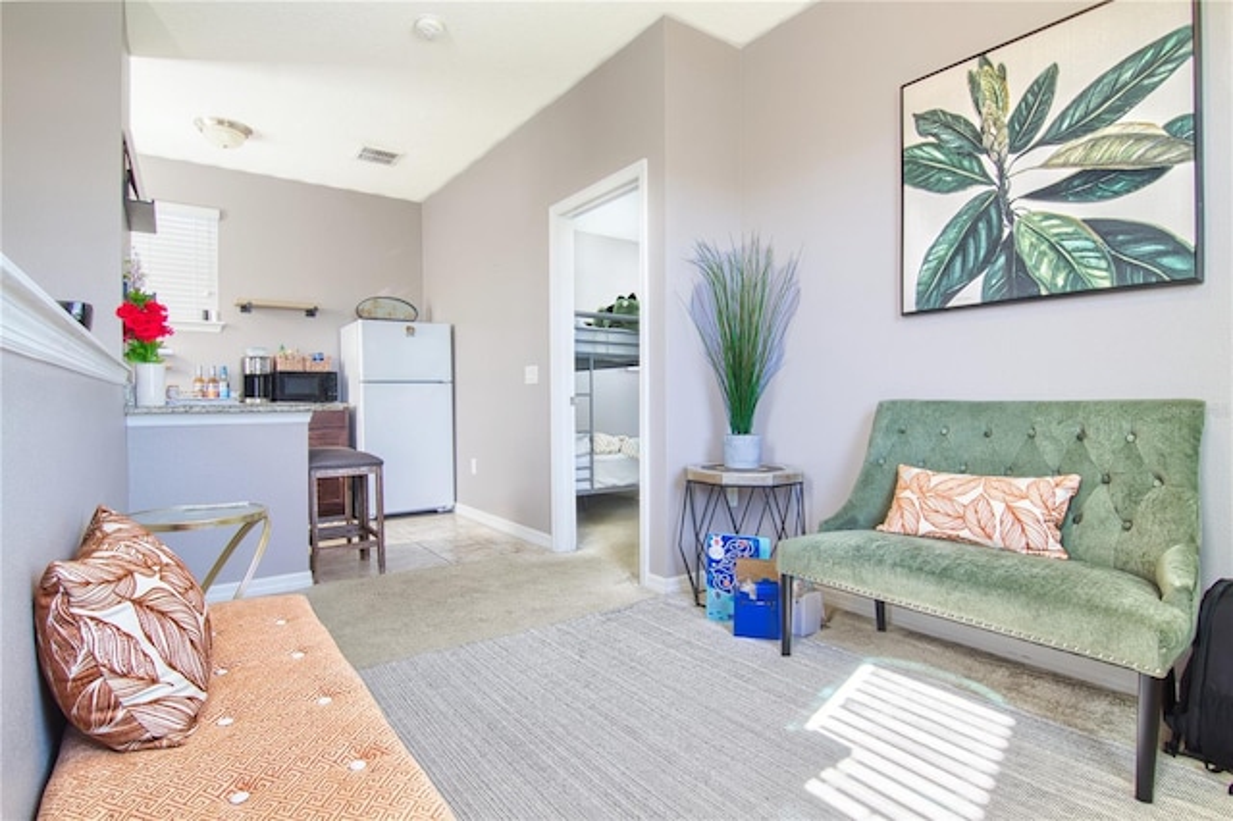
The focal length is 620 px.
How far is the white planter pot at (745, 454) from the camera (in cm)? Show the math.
Endpoints: (723, 451), (761, 451)
Real size ≈ 17.4 cm
Size in the image = 761 − 723 = 38 px
Distance = focal length × real size / size in the image = 620 × 17.4 / 38 = 283.9 cm
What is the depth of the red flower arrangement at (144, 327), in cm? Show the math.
Endpoints: (141, 291), (141, 363)
Real size ≈ 31.5 cm
Size in the image = 363 − 291 = 72 px
Distance = focal length × real size / size in the image = 620 × 31.5 / 72 = 271.2 cm
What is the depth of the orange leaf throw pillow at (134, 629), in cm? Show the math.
Endpoints: (117, 511), (117, 751)
Real size ≈ 38.2 cm
Size in the image = 751 − 511 = 240 px
Distance = focal length × real size / size in the image = 620 × 38.2 / 240 = 98.7 cm
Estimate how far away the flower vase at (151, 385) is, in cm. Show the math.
Endpoints: (150, 362), (149, 407)
Real size ≈ 20.8 cm
Size in the image = √((150 − 149)² + (407 − 362)²) = 45 px
Distance = focal length × real size / size in the image = 620 × 20.8 / 45 = 286.6 cm
